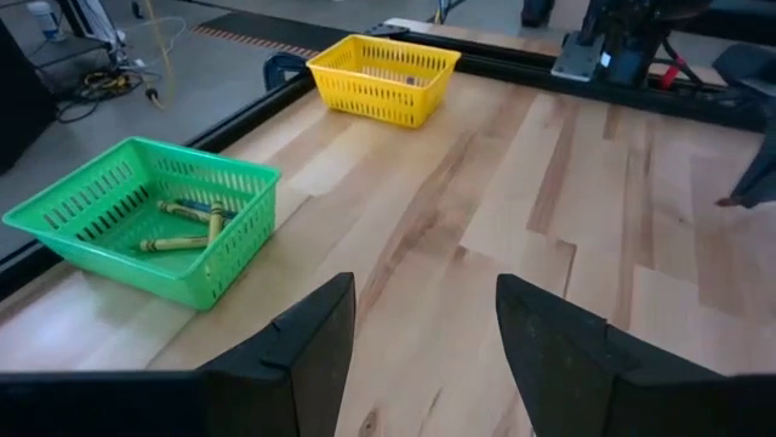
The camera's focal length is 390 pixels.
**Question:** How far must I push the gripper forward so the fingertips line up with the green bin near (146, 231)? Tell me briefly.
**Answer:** To be level with the green bin near (146, 231), the gripper must still advance 8.2 in.

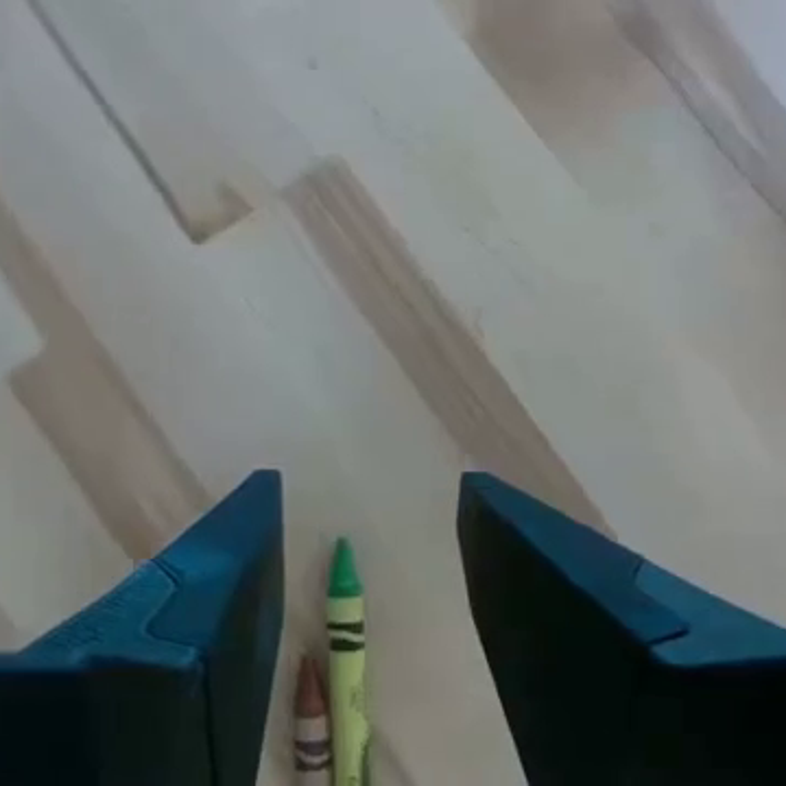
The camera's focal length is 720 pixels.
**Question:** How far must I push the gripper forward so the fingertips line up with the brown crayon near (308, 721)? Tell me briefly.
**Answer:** To be level with the brown crayon near (308, 721), the gripper must still advance 1.2 in.

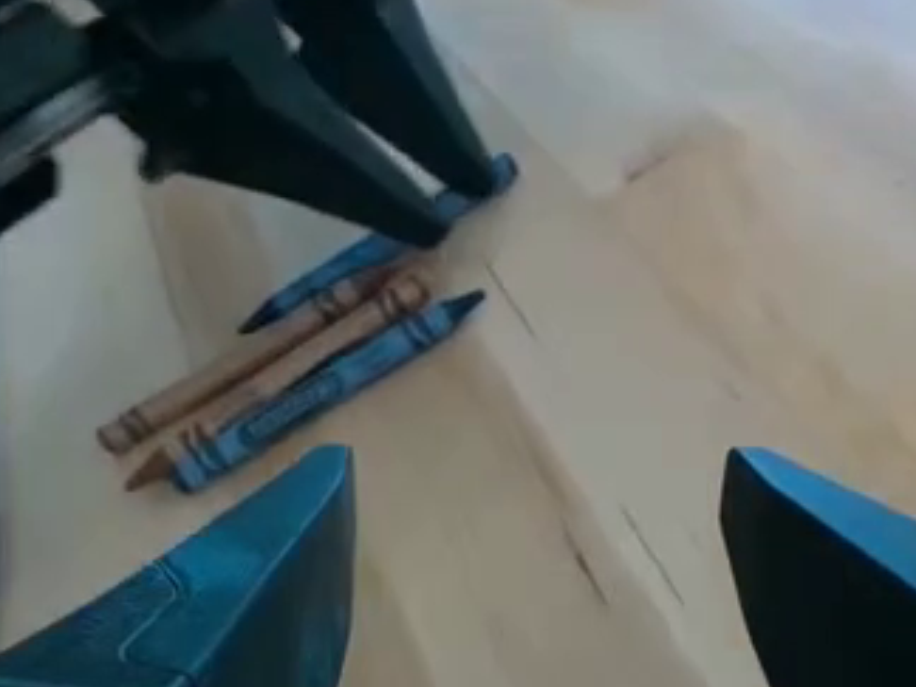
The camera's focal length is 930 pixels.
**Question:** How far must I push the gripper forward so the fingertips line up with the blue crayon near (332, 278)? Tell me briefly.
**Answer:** To be level with the blue crayon near (332, 278), the gripper must still advance 6.0 in.

